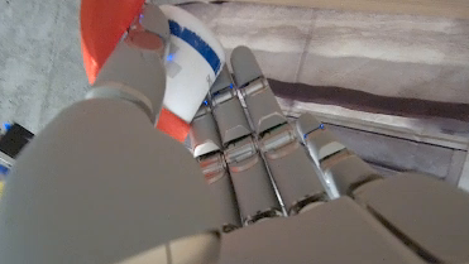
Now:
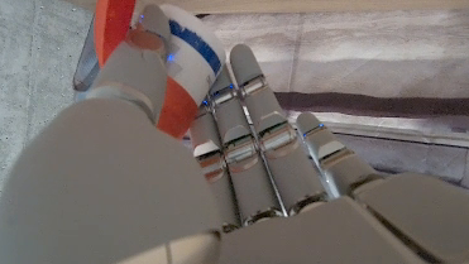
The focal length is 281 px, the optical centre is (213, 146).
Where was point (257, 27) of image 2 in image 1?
[272, 18]
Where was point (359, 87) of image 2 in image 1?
[361, 84]
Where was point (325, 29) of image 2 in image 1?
[335, 26]
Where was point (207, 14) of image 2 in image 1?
[226, 1]
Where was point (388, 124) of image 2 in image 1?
[384, 121]
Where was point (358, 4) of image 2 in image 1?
[368, 4]
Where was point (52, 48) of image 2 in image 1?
[76, 19]
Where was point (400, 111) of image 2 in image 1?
[396, 110]
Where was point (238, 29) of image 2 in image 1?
[254, 18]
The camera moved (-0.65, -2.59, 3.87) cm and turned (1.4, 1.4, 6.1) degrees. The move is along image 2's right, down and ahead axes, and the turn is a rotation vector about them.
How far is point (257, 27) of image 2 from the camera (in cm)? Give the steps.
Match in image 1: (272, 18)
Lens distortion: small, but non-square pixels can throw off triangulation
Estimated depth ≈ 60.9 cm
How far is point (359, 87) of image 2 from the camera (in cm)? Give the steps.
Match in image 1: (361, 84)
Lens distortion: small, but non-square pixels can throw off triangulation
Estimated depth ≈ 49.6 cm
